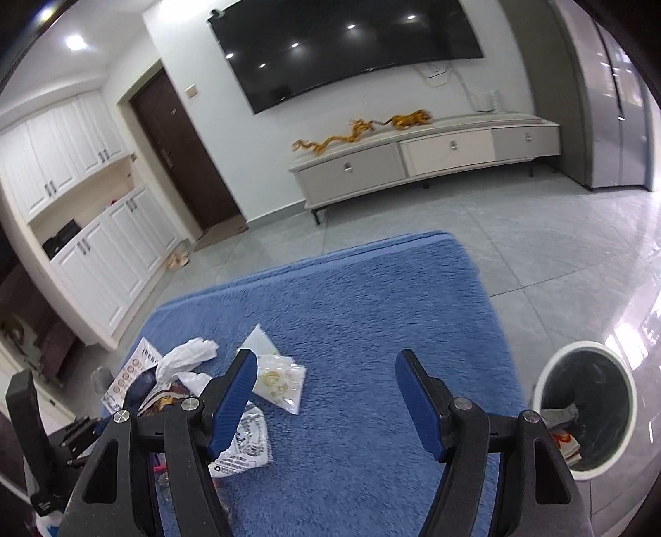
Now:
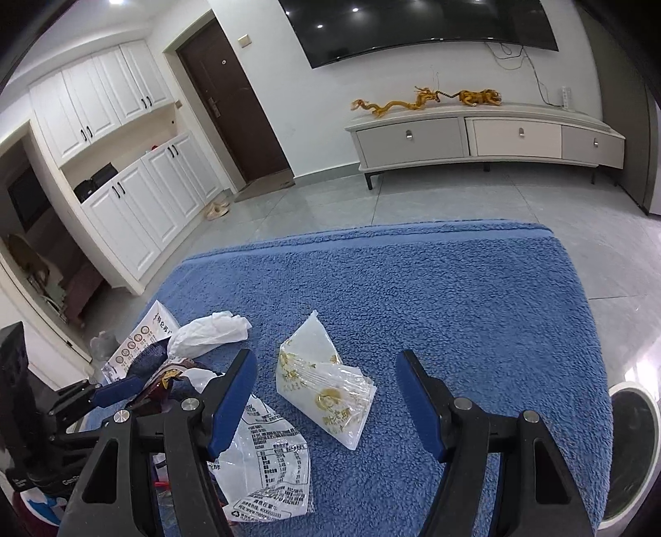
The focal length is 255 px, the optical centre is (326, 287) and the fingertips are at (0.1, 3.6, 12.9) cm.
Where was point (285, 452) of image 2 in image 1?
[249, 422]
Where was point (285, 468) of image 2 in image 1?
[251, 435]
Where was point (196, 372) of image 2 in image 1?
[191, 380]
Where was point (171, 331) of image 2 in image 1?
[157, 360]
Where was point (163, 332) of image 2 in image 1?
[151, 362]
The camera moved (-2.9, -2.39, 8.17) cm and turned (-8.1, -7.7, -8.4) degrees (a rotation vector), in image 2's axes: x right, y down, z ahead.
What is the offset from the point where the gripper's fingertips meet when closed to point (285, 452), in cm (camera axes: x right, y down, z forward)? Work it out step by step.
Match in image 1: (249, 422)
Lens distortion: significant, but it mostly cancels in the depth
With the camera's turn undone = (249, 422) rotated by (8.1, 7.7, 8.4) degrees = (274, 366)
Parallax in y = 366 - 452 = -86 px
Pixels from centre = 366 - 287 = 79 px
Depth = (focal length * move down - pixels from centre * move ahead) / parallax = (255 * (-2.39) - 79 * 8.17) / (-86) = (-609.45 - 645.43) / (-86) = -1254.88 / (-86) = 14.6 cm
Right of the camera ≈ -2.8 cm
Down from the camera ≈ 11.3 cm
Offset = (right, down, depth) - fingertips = (-2.8, 11.3, 14.6) - (0.1, 3.6, 12.9) = (-2.9, 7.7, 1.7) cm
Is that point where the fingertips would close? no
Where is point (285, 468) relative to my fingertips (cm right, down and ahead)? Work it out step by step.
Match in image 1: (251, 435)
Lens distortion: too large to triangulate
Estimated depth ≈ 12.9 cm
Right of the camera ≈ -2.6 cm
Down from the camera ≈ 11.4 cm
Offset = (right, down, depth) - fingertips = (-2.6, 11.4, 12.9) - (0.1, 3.6, 12.9) = (-2.7, 7.8, 0.0) cm
Is that point where the fingertips would close? no
